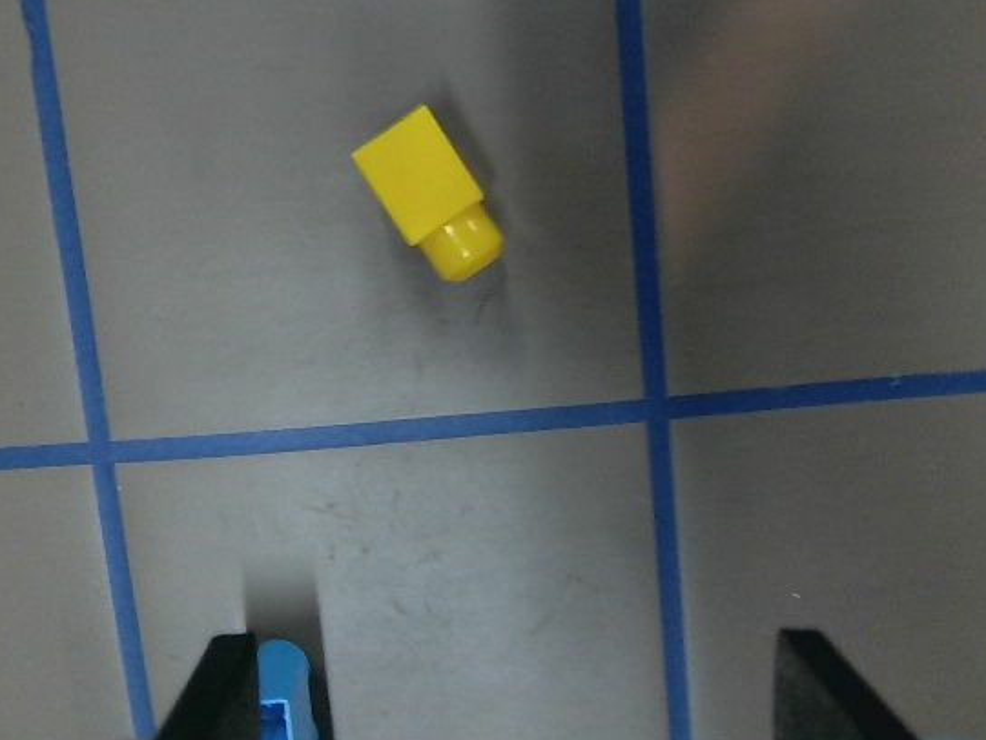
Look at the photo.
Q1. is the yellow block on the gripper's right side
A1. No.

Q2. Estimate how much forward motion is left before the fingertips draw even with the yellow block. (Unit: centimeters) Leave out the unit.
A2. 13.7

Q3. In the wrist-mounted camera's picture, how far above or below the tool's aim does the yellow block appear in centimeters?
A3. 10.1 up

